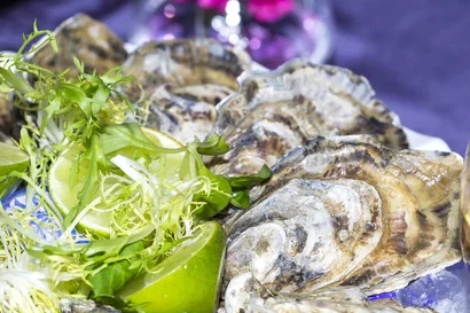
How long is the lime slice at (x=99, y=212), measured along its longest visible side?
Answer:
It's about 2.0 inches long.
